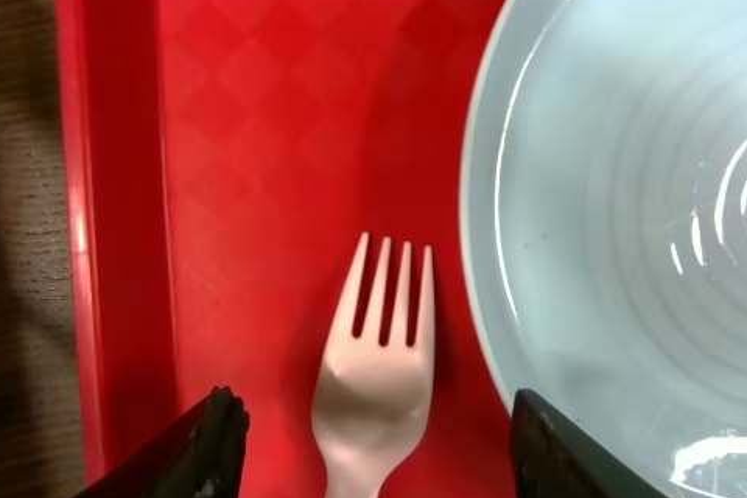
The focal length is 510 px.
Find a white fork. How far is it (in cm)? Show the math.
Location: (382, 375)
Endpoints: (320, 369), (431, 391)
Size in the image = sqrt((431 - 320)^2 + (391 - 369)^2) = 113 px
Actual size: about 2.6 cm
Depth = focal length * actual size / size in the image = 510 * 2.6 / 113 = 11.7 cm
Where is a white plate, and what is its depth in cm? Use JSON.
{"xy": [674, 190], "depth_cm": 12.5}
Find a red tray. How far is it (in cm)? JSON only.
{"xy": [254, 142], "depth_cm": 12.0}
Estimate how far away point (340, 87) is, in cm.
12.2
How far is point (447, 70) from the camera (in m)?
0.12
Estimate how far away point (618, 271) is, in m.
0.12
